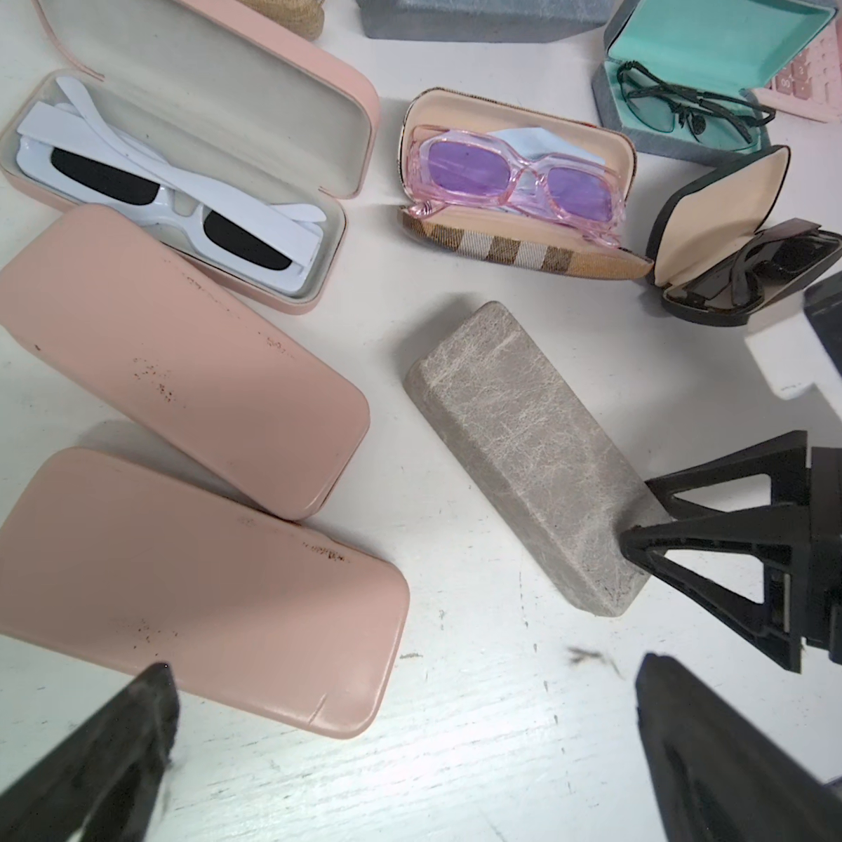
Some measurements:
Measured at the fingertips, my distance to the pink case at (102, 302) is 21 cm.
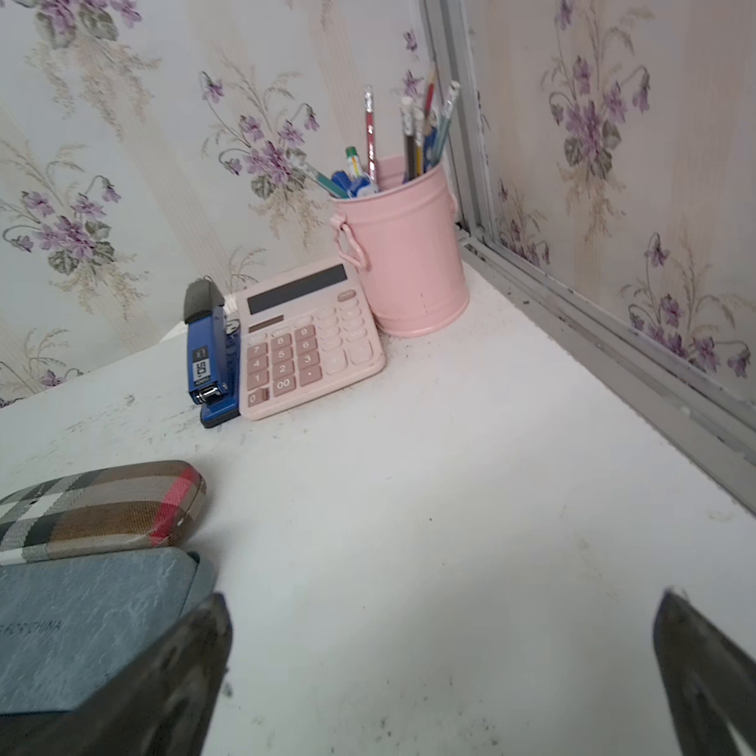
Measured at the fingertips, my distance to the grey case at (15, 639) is 23 cm.
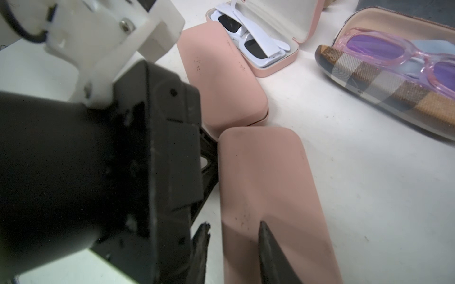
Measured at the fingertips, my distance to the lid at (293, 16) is 24 cm.
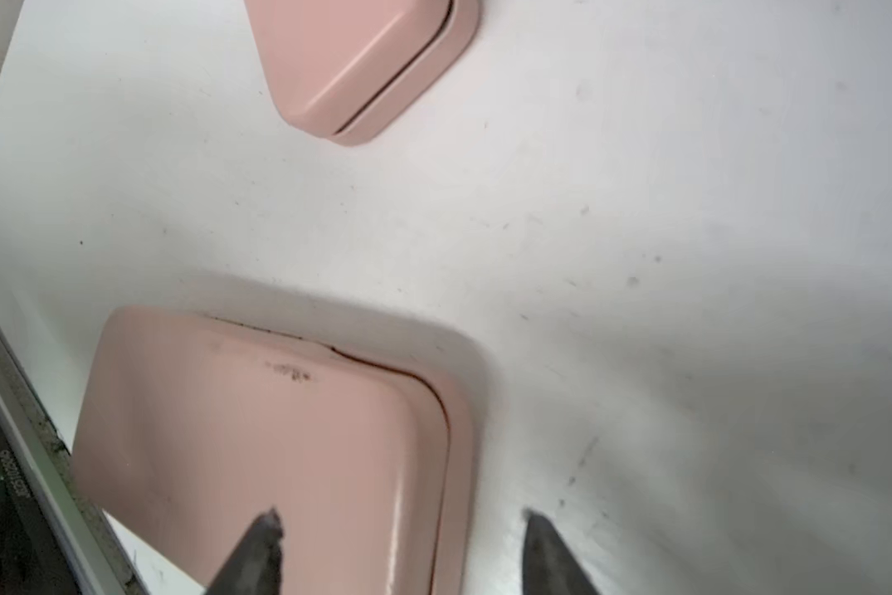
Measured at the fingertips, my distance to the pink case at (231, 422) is 9 cm.
